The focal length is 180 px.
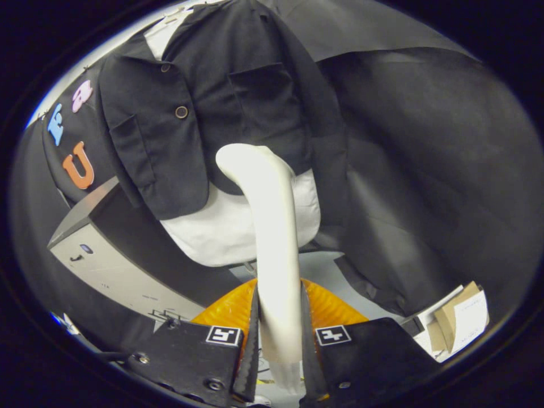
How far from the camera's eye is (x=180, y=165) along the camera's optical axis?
25.6 centimetres

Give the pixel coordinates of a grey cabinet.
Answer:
(114,266)

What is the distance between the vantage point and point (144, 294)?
38.3 cm

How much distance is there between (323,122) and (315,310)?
1.073 ft

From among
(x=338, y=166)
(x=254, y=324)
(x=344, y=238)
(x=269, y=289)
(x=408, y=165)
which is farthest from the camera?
(x=344, y=238)

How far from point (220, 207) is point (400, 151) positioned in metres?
0.50

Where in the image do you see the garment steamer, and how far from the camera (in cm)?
(269, 226), 13.7 cm

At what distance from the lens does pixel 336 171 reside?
0.77 metres

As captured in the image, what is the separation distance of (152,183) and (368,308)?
1086mm

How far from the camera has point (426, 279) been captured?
45.4 cm

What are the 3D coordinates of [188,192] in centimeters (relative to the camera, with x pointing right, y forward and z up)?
(-13.7, 27.6, 2.2)

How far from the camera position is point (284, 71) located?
8.58 inches

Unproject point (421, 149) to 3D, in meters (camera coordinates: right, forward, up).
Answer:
(0.373, 0.322, 0.163)

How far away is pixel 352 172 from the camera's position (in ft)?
2.40

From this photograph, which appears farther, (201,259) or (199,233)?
(201,259)

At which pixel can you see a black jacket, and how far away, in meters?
(210,107), 0.225 meters

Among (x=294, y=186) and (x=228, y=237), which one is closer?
(x=294, y=186)

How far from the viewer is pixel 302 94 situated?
0.25m

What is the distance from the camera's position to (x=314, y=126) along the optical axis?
29.7cm

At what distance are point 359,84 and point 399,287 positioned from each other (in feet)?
3.02

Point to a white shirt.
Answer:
[227,226]
